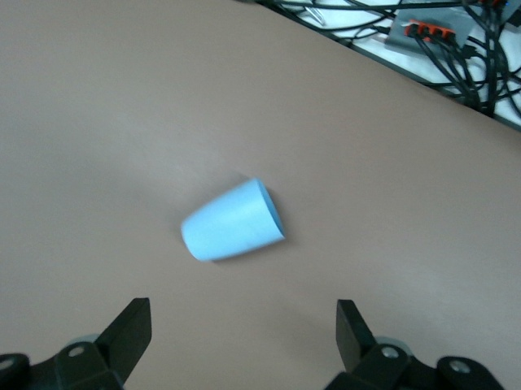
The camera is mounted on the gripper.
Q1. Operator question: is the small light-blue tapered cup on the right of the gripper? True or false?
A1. false

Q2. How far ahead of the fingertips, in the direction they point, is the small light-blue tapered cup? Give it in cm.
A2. 20.6

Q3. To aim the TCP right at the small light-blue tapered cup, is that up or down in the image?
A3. up

